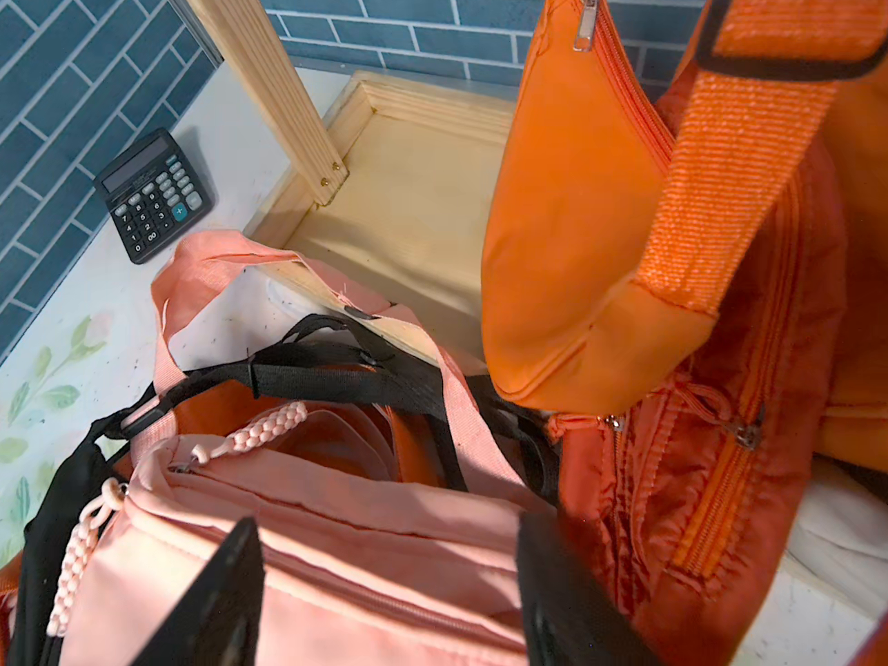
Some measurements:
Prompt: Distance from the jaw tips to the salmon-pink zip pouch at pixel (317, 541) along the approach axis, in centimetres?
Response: About 8.4 cm.

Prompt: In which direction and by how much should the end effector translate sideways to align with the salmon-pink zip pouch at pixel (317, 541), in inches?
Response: Left 1.2 in.

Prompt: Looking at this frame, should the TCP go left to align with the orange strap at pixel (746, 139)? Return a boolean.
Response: False

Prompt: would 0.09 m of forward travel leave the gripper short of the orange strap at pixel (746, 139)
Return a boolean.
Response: False

